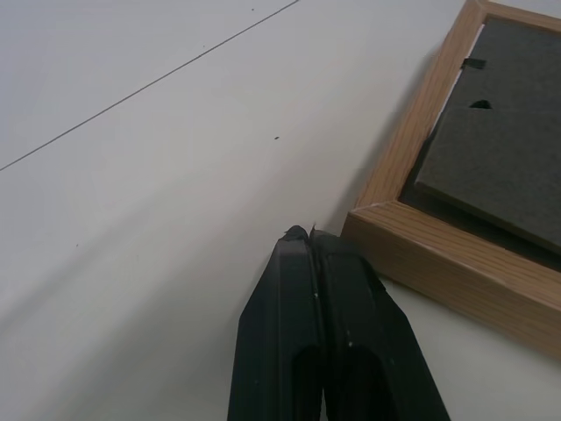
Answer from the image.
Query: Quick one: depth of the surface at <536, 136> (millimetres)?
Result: The surface at <536, 136> sits about 97 millimetres away.
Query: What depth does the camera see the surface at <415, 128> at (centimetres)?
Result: Somewhere near 10.3 centimetres.
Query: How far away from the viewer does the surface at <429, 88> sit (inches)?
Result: 4.5 inches or so.
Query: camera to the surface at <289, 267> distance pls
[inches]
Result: 2.8 inches from the camera.
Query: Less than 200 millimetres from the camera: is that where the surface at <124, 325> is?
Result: yep
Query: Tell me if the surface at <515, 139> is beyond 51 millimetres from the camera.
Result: yep
